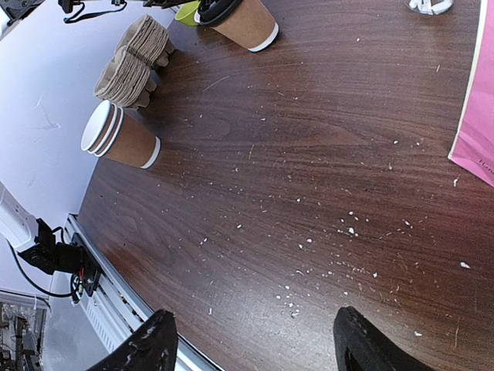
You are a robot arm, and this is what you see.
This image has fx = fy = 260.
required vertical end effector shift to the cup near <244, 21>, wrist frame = 16.4cm up
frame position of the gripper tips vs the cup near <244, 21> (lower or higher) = lower
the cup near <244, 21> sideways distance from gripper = 1.0cm to the left
